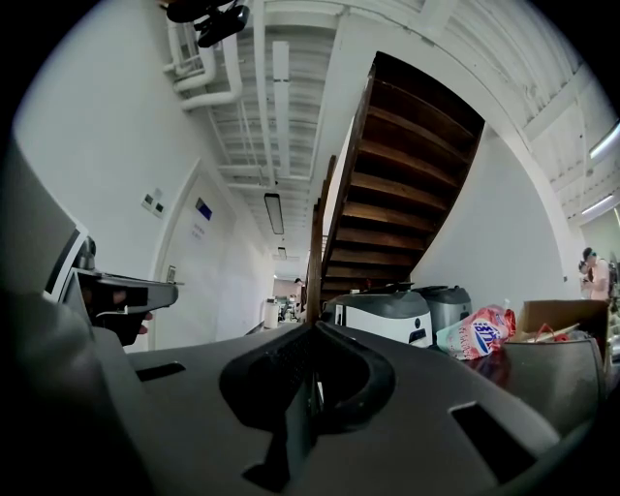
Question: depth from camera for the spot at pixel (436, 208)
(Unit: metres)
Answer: 1.32 metres.

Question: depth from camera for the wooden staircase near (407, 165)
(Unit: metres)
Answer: 1.06 metres.

